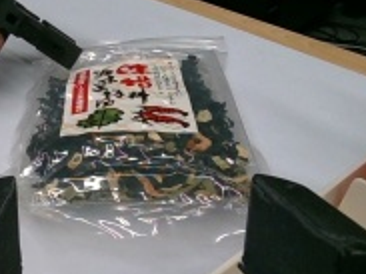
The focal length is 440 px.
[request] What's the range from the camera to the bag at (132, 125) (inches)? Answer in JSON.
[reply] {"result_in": 12.5}
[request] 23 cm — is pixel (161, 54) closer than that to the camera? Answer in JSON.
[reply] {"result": false}
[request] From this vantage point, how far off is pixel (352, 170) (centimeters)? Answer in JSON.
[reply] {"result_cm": 25.6}
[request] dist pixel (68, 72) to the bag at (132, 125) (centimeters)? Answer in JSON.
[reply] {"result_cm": 11.0}
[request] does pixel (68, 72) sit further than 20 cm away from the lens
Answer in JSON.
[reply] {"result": true}
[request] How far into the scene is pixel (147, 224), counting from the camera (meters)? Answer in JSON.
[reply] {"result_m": 0.265}
